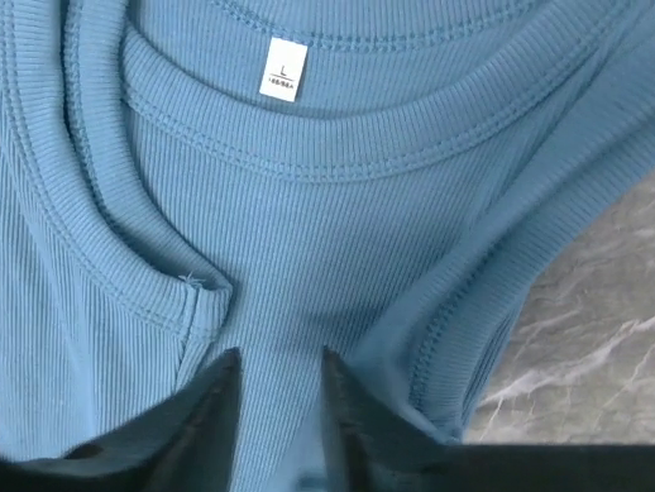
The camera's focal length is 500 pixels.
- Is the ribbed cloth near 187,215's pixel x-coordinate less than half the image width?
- Yes.
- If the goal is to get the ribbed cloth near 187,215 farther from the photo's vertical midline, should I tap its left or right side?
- Right.
